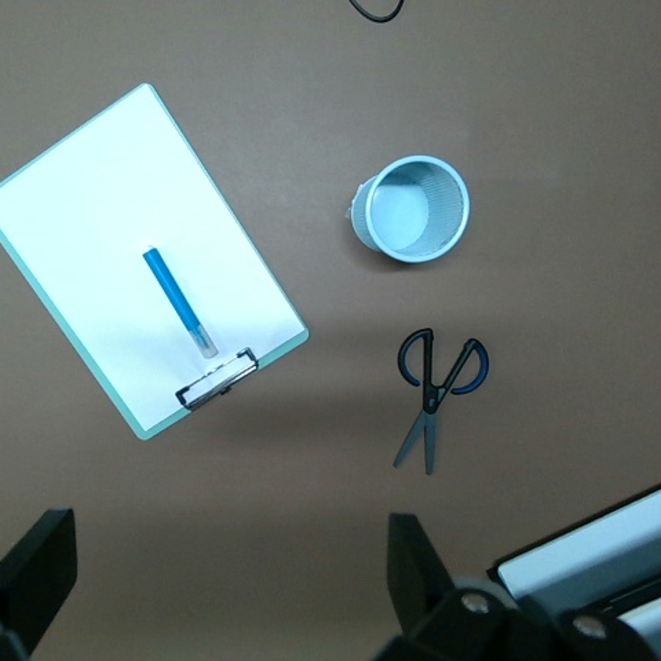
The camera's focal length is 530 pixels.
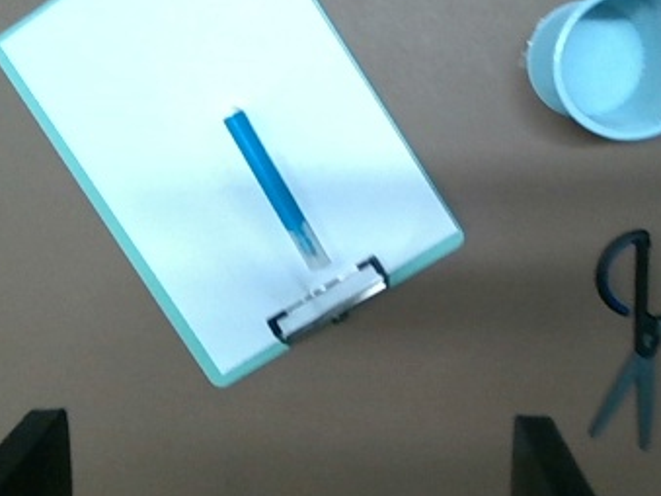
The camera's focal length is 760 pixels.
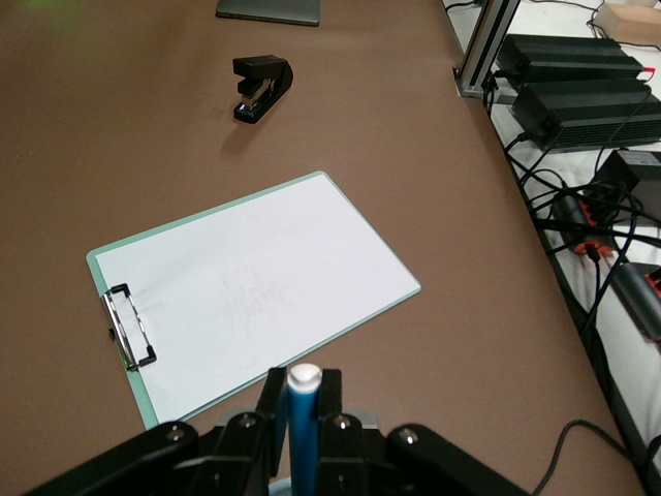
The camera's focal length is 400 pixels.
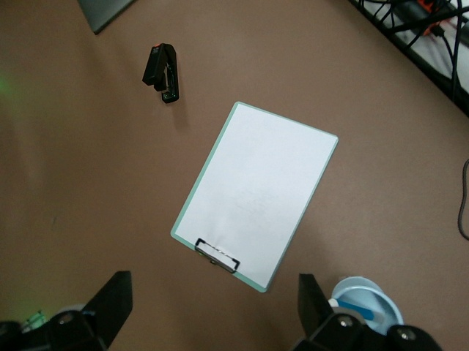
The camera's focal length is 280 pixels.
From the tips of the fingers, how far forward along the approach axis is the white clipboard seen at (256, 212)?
35.9 cm
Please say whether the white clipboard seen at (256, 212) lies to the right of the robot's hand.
Yes
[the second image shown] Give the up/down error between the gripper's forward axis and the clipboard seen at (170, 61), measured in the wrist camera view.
8.6 cm up
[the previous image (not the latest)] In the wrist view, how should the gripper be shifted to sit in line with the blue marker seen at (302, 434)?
0.1 cm left, 0.7 cm down
